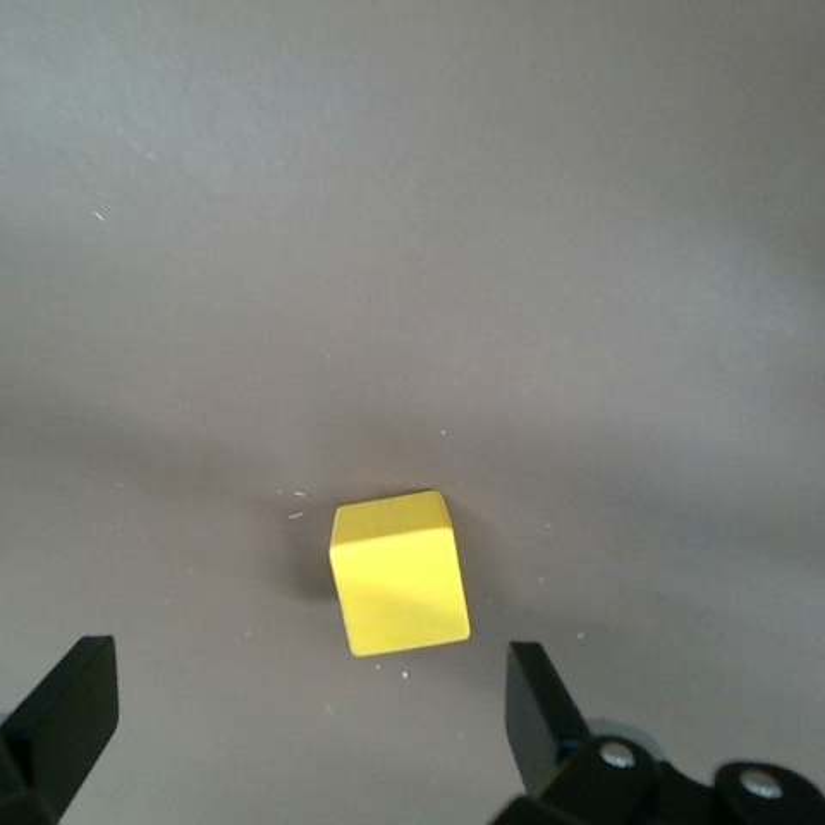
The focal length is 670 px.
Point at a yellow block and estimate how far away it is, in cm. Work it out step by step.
Position in the image: (401, 573)
Opposite edges: (384, 499), (410, 650)
Apparent size = sqrt((410 - 384)**2 + (650 - 499)**2) = 153 px
Actual size ~ 6.4 cm
Depth = focal length * actual size / apparent size = 670 * 6.4 / 153 = 28.0 cm
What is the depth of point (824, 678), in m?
0.317
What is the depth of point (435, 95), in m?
0.271
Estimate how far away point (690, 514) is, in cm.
30.3
